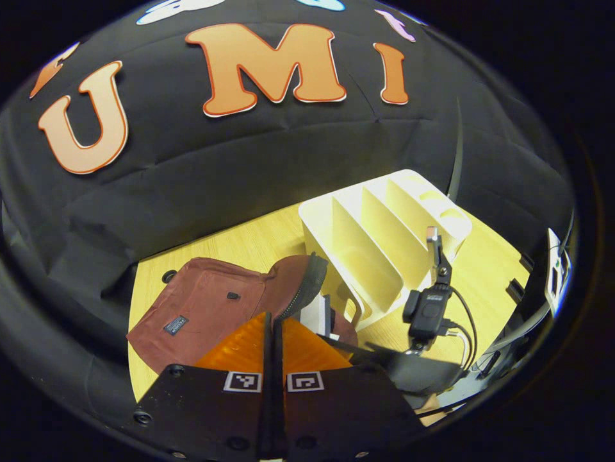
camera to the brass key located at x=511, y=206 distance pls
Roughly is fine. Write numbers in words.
Not in frame
Locate the table with one point.
x=248, y=243
What's the camera depth reading for pixel x=360, y=94? Roughly is fine. Write numbers in words.
Nineteen inches
Find the schoolbag and give the pixel.
x=204, y=305
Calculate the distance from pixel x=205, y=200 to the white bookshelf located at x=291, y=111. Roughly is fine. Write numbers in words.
White bookshelf not visible
